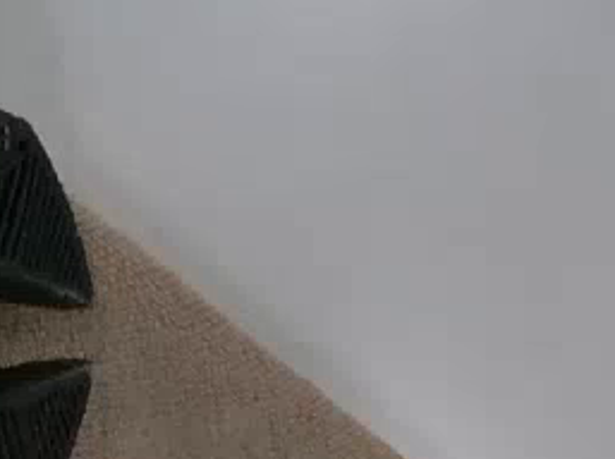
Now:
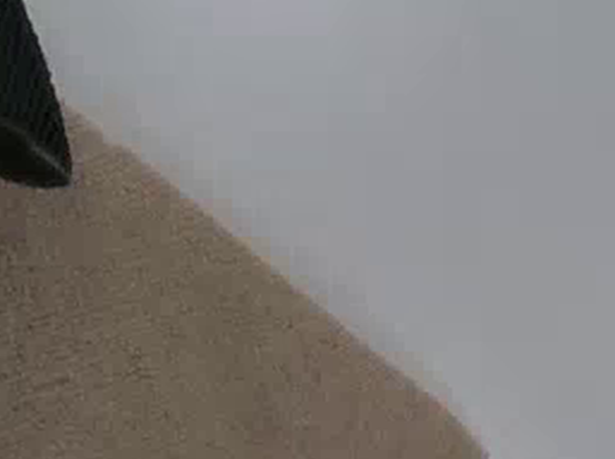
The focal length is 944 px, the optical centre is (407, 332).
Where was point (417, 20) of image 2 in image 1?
[438, 37]
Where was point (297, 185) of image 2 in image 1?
[280, 228]
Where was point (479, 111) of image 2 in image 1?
[505, 143]
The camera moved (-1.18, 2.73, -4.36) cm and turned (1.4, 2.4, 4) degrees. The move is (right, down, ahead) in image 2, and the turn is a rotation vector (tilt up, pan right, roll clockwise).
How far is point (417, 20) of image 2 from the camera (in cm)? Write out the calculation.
Same point in image 1: (438, 37)
Lens distortion: small
Without the rotation = (438, 37) rotated by (-1.4, -2.4, -4) degrees = (379, 62)
Shift in y = 62 − 20 = 42 px
Pixels from centre = 62 − 332 = -270 px
Depth = (focal length × move down − pixels from centre × move ahead) ÷ shift = (944 × 2.73 − (-270) × (-4.36)) ÷ 42 = (2577.12 − 1177.2) ÷ 42 = 1399.92 ÷ 42 = 33.3 cm
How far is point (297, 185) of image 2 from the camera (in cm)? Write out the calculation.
Same point in image 1: (280, 228)
Lens distortion: small
Without the rotation = (280, 228) rotated by (-1.4, -2.4, -4) degrees = (234, 261)
Shift in y = 261 − 185 = 76 px
Pixels from centre = 261 − 332 = -71 px
Depth = (focal length × move down − pixels from centre × move ahead) ÷ shift = (944 × 2.73 − (-71) × (-4.36)) ÷ 76 = (2577.12 − 309.56) ÷ 76 = 2267.56 ÷ 76 = 29.8 cm
